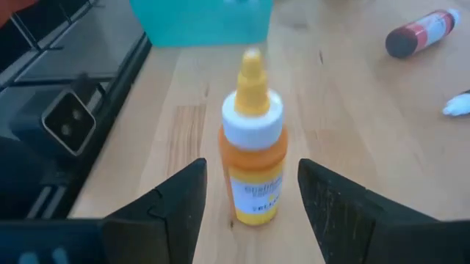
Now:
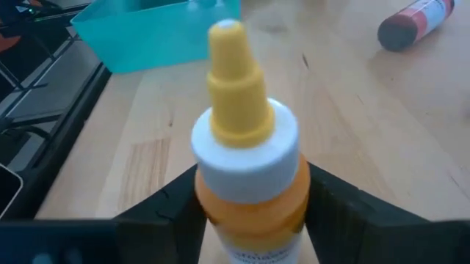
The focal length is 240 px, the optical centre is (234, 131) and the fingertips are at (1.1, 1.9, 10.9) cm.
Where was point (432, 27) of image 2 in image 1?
[431, 42]
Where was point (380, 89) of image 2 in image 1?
[378, 87]
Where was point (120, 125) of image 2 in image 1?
[164, 91]
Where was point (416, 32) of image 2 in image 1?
[416, 45]
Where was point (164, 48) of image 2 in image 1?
[202, 31]
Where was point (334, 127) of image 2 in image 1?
[336, 111]
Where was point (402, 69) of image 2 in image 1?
[401, 74]
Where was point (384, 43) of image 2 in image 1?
[389, 50]
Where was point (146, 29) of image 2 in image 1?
[190, 12]
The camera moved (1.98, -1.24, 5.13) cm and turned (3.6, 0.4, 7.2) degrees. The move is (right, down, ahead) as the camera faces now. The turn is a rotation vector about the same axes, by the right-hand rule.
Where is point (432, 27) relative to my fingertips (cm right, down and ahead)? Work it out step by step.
Match in image 1: (431, 42)
Lens distortion: small
Corrected for the turn = (431, 42) rotated by (-3.6, -0.4, -7.2) degrees = (412, 36)
Disparity in x = 412 - 432 = -20 px
Pixels from centre = 412 - 234 = 178 px
Depth = (focal length · move right - pixels from centre · move ahead) / disparity = (240 · 1.98 - 178 · 5.13) / (-20) = (475.2 - 913.14) / (-20) = -437.94 / (-20) = 21.9 cm
Right of the camera ≈ 18.3 cm
Down from the camera ≈ -9.6 cm
From the fingertips = (right, down, depth) - fingertips = (18.3, -9.6, 21.9) - (1.1, 1.9, 10.9) = (17.2, -11.5, 11.0) cm
If I closed now, would that point be between the fingertips? no
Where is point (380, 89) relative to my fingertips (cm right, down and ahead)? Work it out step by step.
Match in image 1: (378, 87)
Lens distortion: small, but there's too little parallax to triangulate reliably
Estimated depth ≈ 20.3 cm
Right of the camera = (x - centre x) · depth / focal length = (380 - 234) · 20.3 / 240 = 12.3 cm
Down from the camera = (y - centre y) · depth / focal length = (89 - 131) · 20.3 / 240 = -3.6 cm
From the fingertips = (right, down, depth) - fingertips = (12.3, -3.6, 20.3) - (1.1, 1.9, 10.9) = (11.2, -5.5, 9.4) cm
If I closed now, would that point be between the fingertips? no
